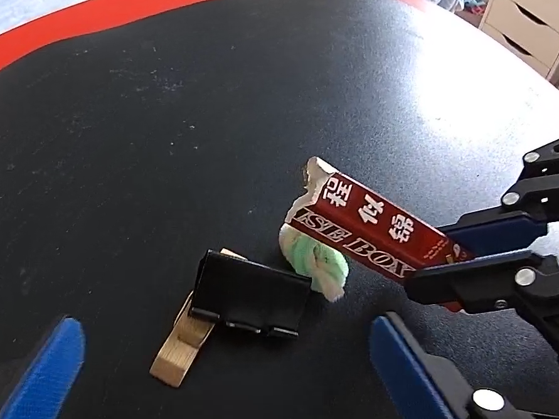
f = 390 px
Q: Nudging the wooden clothespin so it sits further from the image's vertical centre line means moving it which way, left or right?
A: Left
Q: Was the camera aimed too far left to have the wooden clothespin centred?
A: No
Q: Trimming the image upward from its lower edge, which of the wooden clothespin or the crumpled green-and-white wad is the first to be trimmed off?
A: The wooden clothespin
